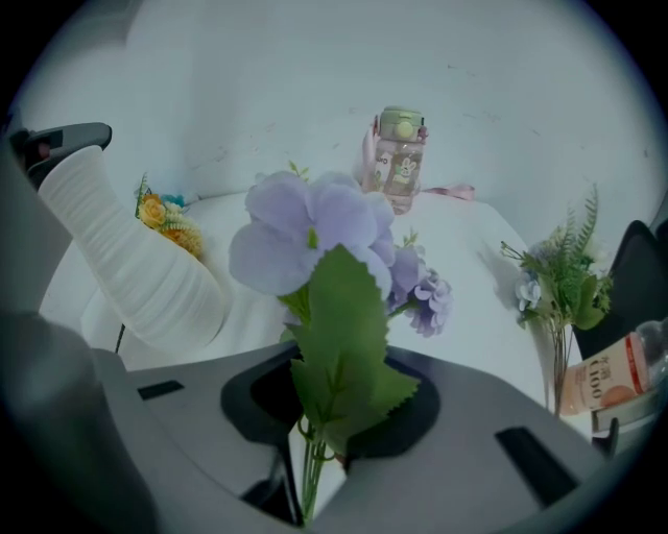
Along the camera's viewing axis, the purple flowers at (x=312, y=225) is 8 cm out.
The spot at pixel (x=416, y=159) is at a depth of 20 cm.
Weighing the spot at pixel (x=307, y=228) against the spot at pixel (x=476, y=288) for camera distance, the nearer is the spot at pixel (x=307, y=228).
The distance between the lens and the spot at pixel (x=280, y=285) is 7 cm.
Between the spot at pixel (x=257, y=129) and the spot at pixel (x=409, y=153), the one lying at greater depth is the spot at pixel (x=257, y=129).
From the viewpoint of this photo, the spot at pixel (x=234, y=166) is 38 cm away.
